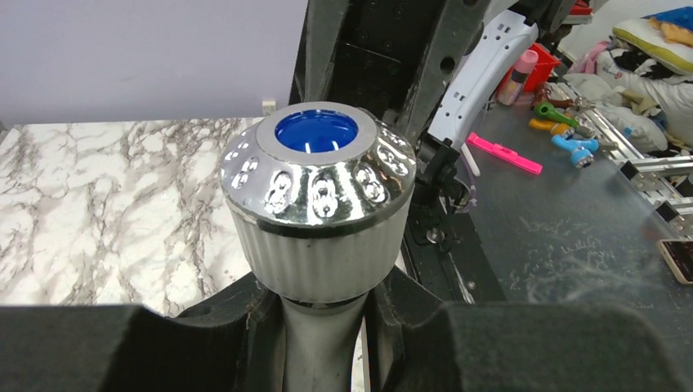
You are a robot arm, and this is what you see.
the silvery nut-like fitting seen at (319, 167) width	3.1 centimeters
